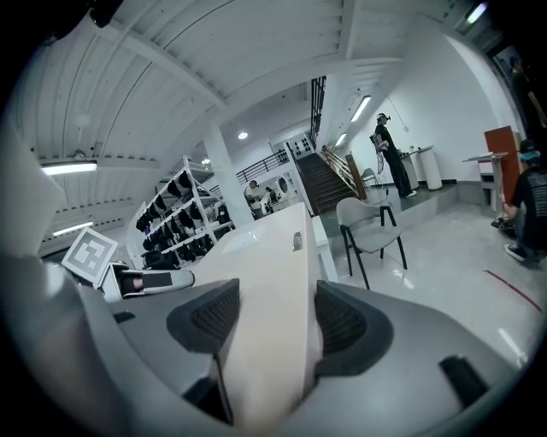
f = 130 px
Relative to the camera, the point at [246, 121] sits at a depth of 599.9 centimeters.
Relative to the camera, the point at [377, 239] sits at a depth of 92.2 centimeters.
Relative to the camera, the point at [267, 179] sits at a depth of 710.3 centimeters.
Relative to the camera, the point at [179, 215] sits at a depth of 143.3 centimeters.
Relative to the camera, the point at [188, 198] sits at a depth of 167.2 centimeters.
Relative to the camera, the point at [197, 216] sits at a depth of 142.3 centimeters.
